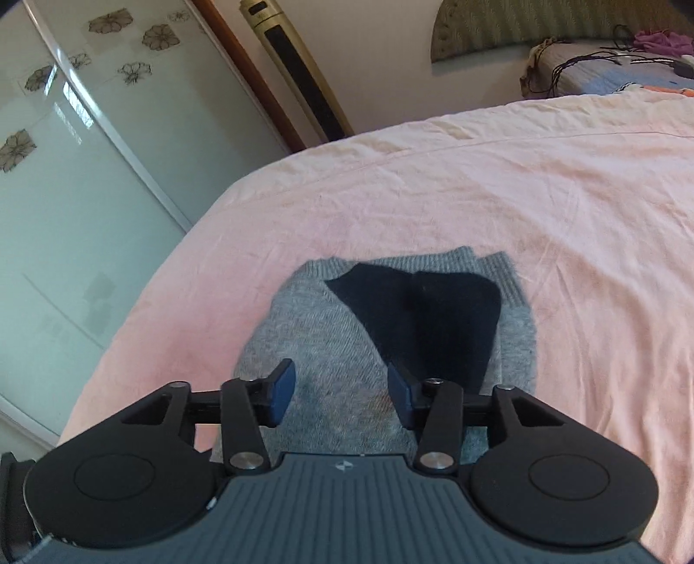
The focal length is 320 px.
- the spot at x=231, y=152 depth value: 111.5 centimetres
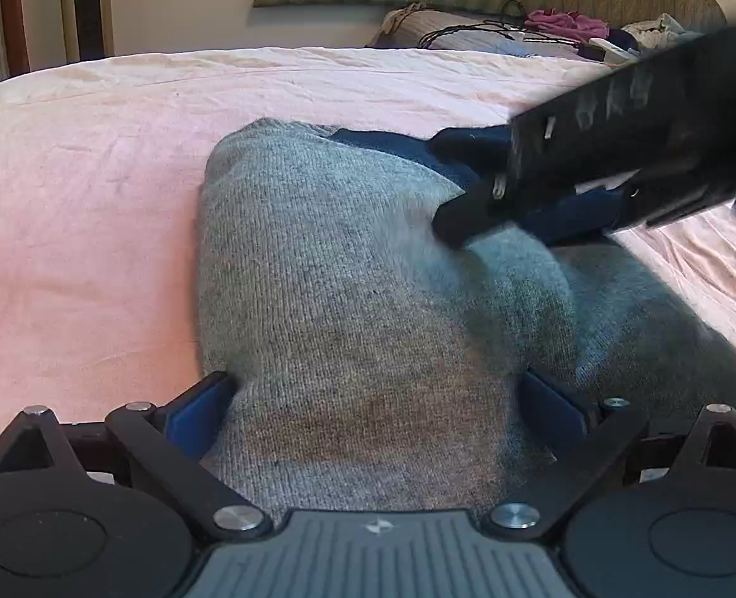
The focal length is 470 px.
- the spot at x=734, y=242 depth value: 24.6 centimetres
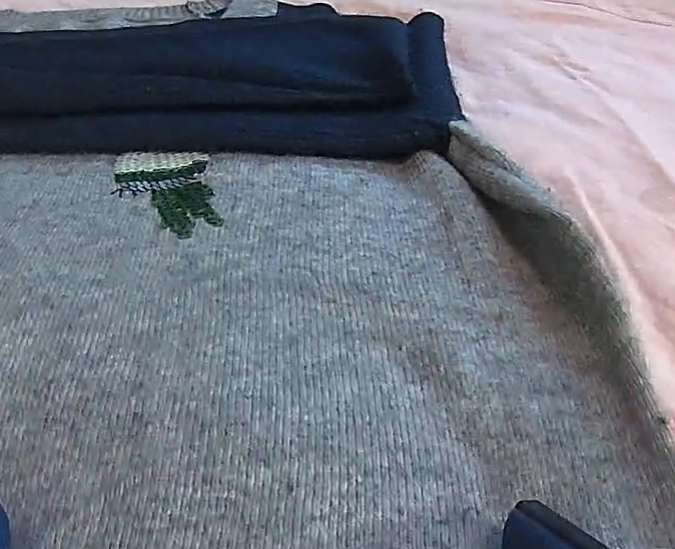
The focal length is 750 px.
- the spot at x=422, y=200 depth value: 24.4 centimetres
